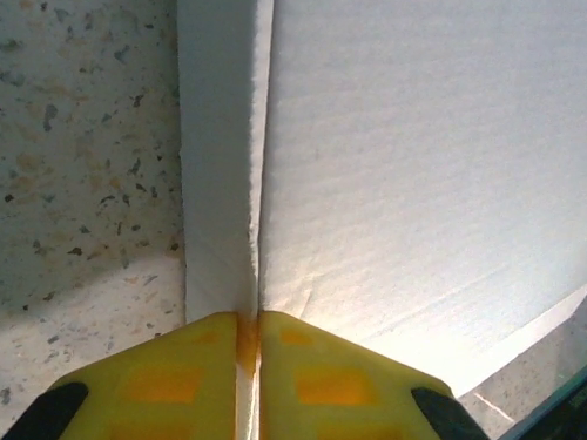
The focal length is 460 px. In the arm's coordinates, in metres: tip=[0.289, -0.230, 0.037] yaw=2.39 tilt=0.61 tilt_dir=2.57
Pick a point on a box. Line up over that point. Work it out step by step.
Box: at (399, 80)
Where the gripper would land: (201, 290)
Offset right in the image: about 0.031 m
Offset up in the image: about 0.050 m
Image right, in the arm's axes = (cos(yaw), sin(yaw)) = (cos(2.39), sin(2.39)) = (-0.731, 0.683)
Image up, in the arm's axes = (-sin(yaw), cos(yaw)) = (-0.683, -0.731)
Move = offset right * image right + offset up * image up = 0.031 * (-0.731, 0.683) + 0.050 * (-0.683, -0.731) = (-0.057, -0.015) m
Target = tip + move = (0.289, -0.230) + (-0.057, -0.015) = (0.232, -0.245) m
Distance to move = sqrt((-0.057)^2 + (-0.015)^2) = 0.059 m
Lined up to begin with (within 0.02 m)? 0.059 >= 0.02, so no
